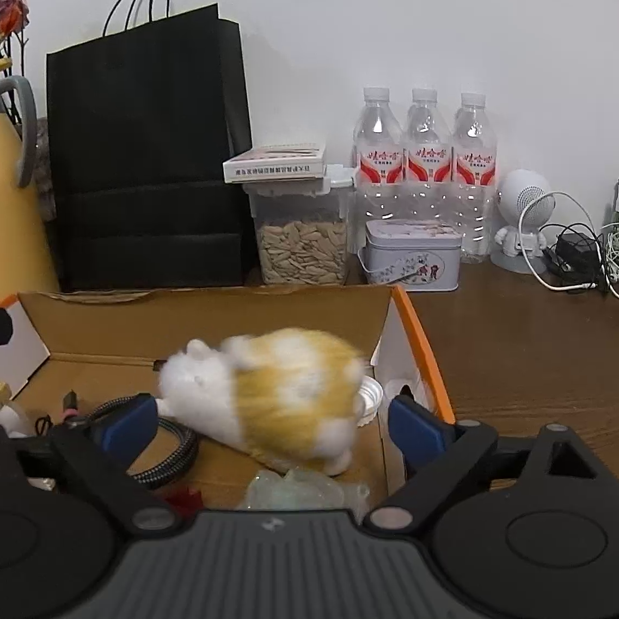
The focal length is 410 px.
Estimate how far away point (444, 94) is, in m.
0.441
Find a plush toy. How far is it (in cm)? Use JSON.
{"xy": [277, 396], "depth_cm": 14.6}
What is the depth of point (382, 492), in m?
0.196
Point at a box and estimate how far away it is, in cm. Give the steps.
Pixel: (301, 219)
Opposite edges: (255, 223), (348, 224)
Apparent size = sqrt((348 - 255)^2 + (224 - 223)^2) = 93 px
Actual size ≈ 10.0 cm
Distance from the camera = focal length * actual size / apparent size = 410 * 10.0 / 93 = 44.1 cm
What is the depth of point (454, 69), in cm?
42.4
